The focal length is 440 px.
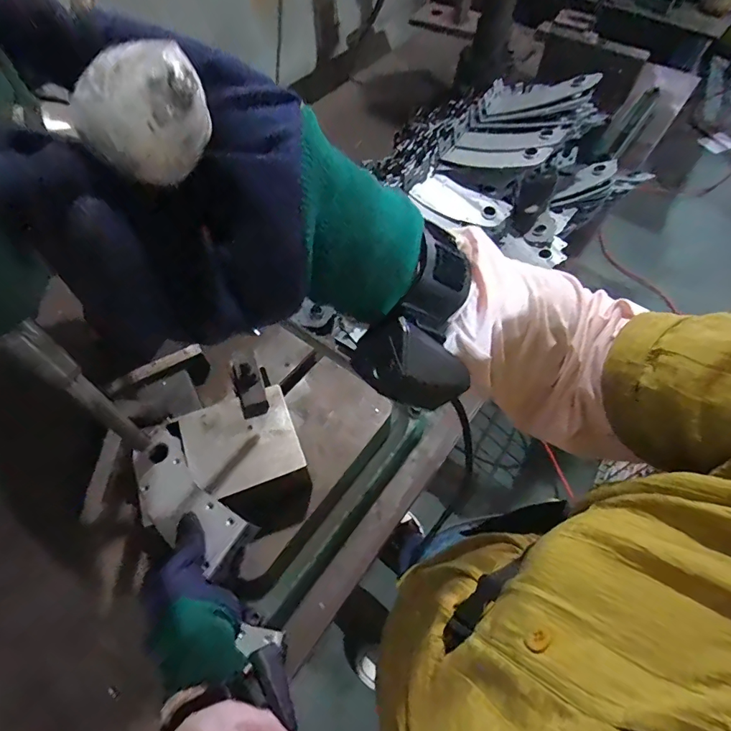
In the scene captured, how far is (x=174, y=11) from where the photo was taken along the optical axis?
113.0 cm

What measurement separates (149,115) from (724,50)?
9.412 ft

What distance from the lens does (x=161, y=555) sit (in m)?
0.435

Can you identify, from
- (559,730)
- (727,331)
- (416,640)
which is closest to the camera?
(559,730)

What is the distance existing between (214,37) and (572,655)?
1.493 meters

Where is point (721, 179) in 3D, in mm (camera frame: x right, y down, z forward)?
(1776, -926, 2194)

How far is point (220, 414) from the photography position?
21.37 inches

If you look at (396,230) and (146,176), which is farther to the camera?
(396,230)

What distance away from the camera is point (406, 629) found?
1.290 ft

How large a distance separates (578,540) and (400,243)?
0.610 feet

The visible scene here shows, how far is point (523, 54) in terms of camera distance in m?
1.175

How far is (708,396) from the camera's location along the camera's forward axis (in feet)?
0.744

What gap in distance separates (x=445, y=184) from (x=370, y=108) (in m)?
0.425

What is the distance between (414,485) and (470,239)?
476 millimetres

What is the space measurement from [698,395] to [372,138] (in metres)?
1.073

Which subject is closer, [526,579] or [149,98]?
[149,98]

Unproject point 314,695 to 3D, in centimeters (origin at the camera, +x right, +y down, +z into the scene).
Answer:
(-12.2, 78.5, 104.6)

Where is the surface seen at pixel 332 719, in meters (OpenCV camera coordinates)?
(-0.078, 0.825, 1.023)

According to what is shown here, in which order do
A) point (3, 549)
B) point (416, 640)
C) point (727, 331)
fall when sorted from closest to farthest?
point (727, 331), point (416, 640), point (3, 549)

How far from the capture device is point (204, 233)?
186 millimetres

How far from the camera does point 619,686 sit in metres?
0.181

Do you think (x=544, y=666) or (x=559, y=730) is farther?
(x=544, y=666)

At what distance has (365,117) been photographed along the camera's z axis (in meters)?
1.090
